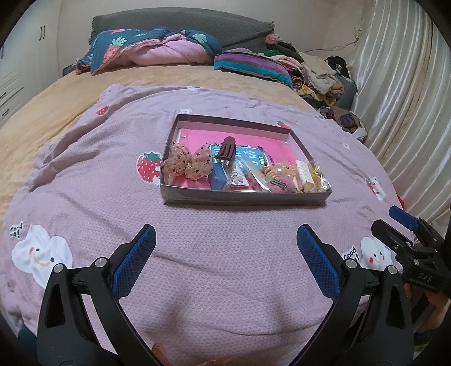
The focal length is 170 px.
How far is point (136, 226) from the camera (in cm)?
20.7
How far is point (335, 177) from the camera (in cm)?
38.0
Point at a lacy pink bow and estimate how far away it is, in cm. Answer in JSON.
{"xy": [198, 165], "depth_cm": 27.6}
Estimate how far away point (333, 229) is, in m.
0.268
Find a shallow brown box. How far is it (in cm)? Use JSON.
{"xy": [172, 193], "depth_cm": 23.4}
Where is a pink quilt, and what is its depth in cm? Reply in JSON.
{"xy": [226, 283], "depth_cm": 18.1}
